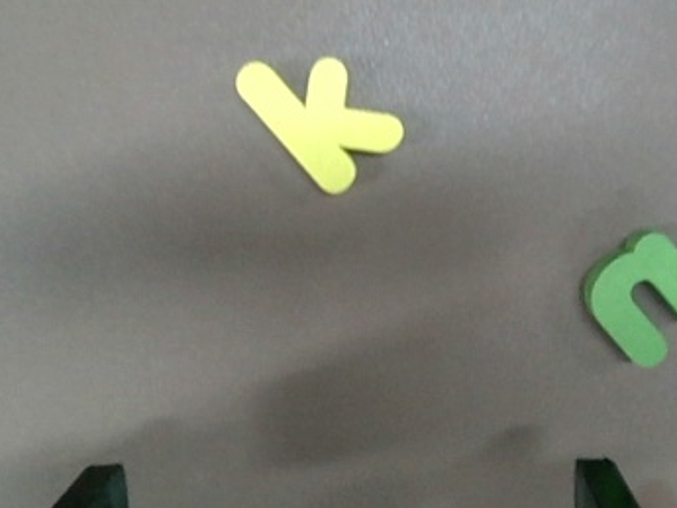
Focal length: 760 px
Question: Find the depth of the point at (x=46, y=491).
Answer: 186 millimeters

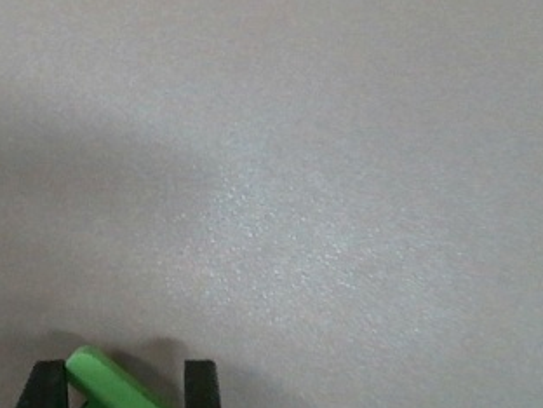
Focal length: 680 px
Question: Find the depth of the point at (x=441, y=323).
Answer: 192 millimeters

